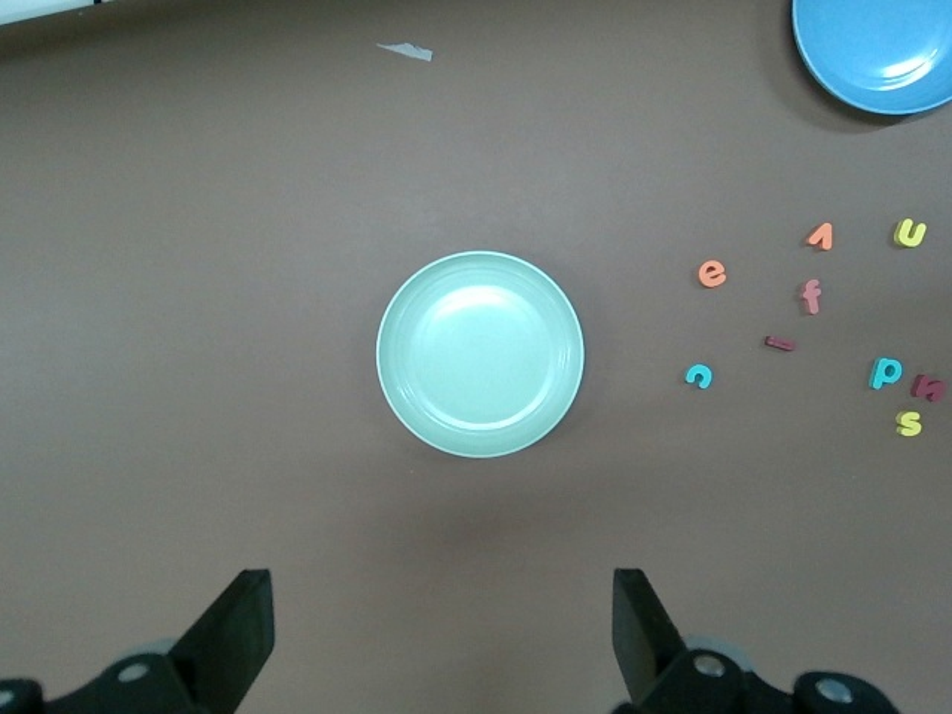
[request] The green plate at pixel (481, 350) width in mm?
[reply] roughly 196 mm
